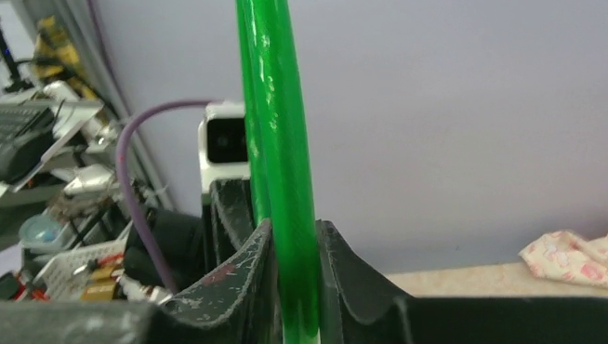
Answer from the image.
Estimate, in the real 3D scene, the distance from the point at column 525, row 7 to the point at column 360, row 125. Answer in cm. Around 26.9 cm.
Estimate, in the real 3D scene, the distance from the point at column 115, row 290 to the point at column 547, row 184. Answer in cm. Around 80.4 cm.
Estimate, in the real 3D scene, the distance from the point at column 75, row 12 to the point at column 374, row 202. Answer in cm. Around 54.3 cm.
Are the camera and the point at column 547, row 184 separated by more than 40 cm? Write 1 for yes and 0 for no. 1
